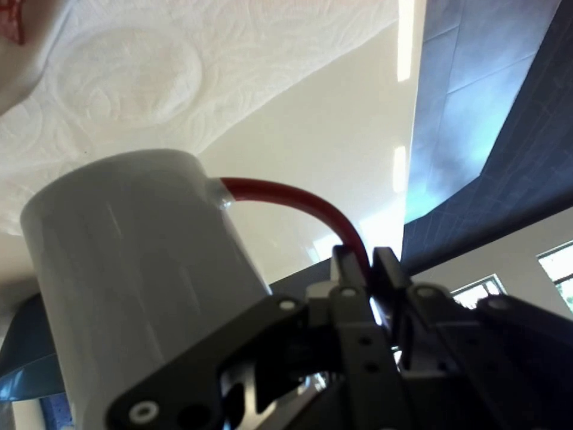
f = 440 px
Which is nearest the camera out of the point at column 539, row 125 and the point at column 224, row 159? For the point at column 539, row 125 versus the point at column 224, row 159, closer to the camera is the point at column 224, row 159.
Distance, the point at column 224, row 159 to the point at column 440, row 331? The distance separating the point at column 224, row 159 and the point at column 440, row 331 is roughly 22.3 centimeters.
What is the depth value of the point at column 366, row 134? From the viewpoint of this photo, the point at column 366, row 134 is 33.9 centimeters away.
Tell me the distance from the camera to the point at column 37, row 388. In this image, the depth of the point at column 37, row 388 is roughly 40.0 centimeters.
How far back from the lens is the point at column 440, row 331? The distance between the camera and the point at column 440, row 331 comes out to 10.1 centimeters.
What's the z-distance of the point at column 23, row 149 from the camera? The distance from the camera to the point at column 23, row 149 is 22.7 centimeters.
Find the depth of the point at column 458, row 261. From the look of it, the point at column 458, row 261 is 434.4 centimeters from the camera.
